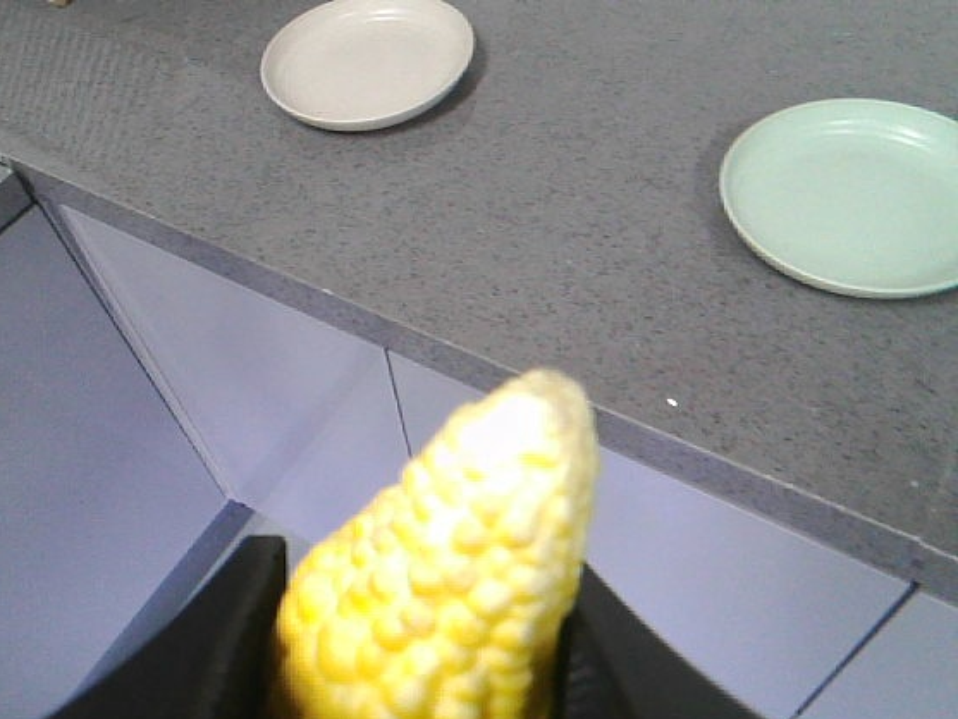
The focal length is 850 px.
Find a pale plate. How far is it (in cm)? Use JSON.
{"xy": [356, 64], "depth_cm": 79.8}
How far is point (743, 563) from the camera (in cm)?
58.5
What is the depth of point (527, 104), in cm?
73.4
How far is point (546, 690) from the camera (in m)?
0.099
